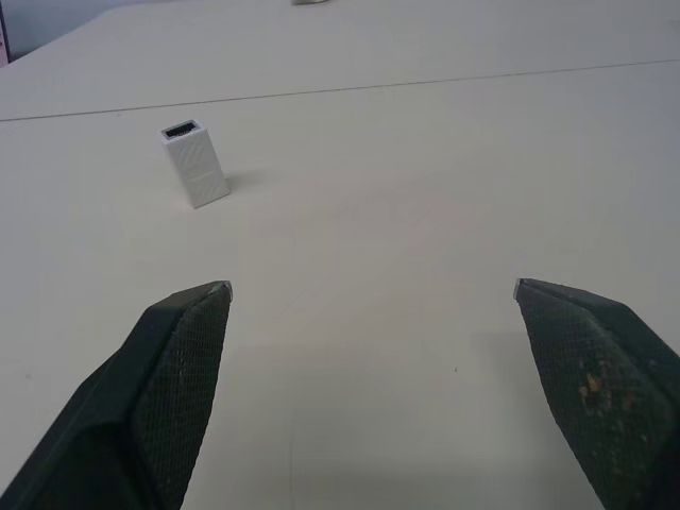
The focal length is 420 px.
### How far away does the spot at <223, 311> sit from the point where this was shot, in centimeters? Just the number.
9.8

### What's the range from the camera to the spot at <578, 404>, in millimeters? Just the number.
75

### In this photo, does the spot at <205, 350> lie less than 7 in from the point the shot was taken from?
yes

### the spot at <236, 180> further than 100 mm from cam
yes

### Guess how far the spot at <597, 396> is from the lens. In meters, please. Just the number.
0.069

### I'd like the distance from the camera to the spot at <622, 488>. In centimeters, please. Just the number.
6.4

